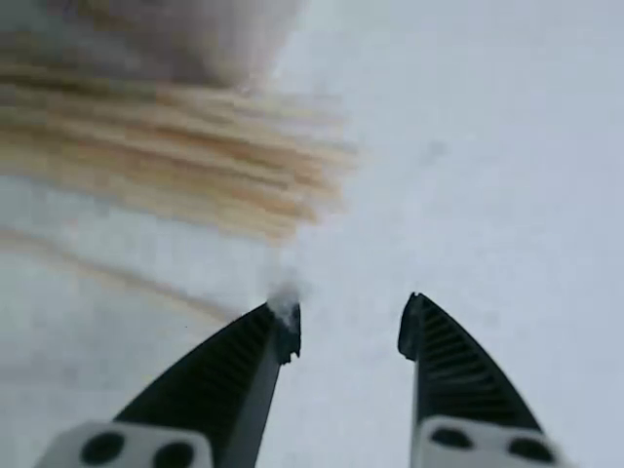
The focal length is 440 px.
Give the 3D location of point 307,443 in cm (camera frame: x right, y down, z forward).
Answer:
(0.1, 10.7, 22.1)

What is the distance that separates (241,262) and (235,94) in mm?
76

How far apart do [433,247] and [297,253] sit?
0.237 ft

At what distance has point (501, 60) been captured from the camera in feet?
0.765

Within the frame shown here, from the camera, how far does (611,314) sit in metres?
0.257

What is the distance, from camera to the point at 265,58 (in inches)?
7.91

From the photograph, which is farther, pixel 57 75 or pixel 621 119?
pixel 621 119

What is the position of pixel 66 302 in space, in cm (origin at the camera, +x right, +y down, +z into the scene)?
(-10.3, 3.2, 19.1)

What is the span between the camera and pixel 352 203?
21.9 cm

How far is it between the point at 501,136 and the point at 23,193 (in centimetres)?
22.9

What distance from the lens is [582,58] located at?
0.244 metres

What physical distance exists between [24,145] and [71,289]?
62 mm

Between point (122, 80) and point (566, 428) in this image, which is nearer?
point (122, 80)

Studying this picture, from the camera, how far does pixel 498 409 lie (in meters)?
0.084

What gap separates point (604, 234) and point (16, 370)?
306 mm

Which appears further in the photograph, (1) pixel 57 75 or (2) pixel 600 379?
(2) pixel 600 379

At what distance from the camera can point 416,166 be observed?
0.225 metres

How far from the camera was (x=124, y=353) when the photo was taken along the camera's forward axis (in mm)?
198

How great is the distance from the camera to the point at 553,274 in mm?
246

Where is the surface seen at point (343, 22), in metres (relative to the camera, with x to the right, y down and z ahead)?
(0.018, -0.098, 0.212)

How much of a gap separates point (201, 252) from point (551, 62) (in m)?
0.210
